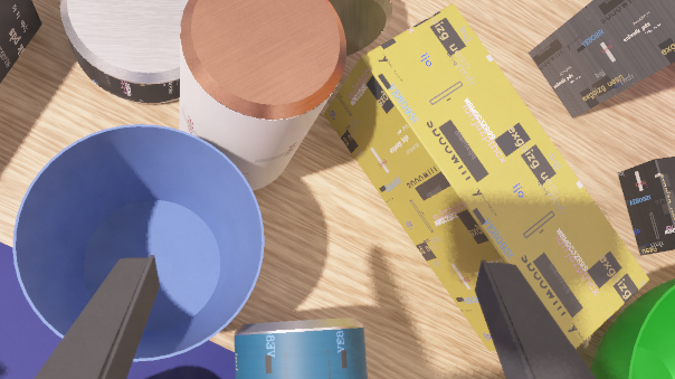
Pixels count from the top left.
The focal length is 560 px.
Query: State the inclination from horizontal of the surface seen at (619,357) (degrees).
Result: 84
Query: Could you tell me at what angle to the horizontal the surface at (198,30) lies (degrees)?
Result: 0
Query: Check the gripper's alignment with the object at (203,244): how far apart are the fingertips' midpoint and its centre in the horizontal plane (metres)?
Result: 0.05
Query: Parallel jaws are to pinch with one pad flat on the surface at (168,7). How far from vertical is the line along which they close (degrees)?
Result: 0
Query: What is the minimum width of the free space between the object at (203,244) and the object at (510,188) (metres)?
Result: 0.09
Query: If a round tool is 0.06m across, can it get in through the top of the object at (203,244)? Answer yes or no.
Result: yes
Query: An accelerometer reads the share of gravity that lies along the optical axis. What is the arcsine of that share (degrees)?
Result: 68
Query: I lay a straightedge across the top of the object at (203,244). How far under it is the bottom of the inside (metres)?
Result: 0.08
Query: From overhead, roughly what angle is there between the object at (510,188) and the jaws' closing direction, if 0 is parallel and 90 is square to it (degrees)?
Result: 53
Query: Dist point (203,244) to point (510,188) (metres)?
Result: 0.17
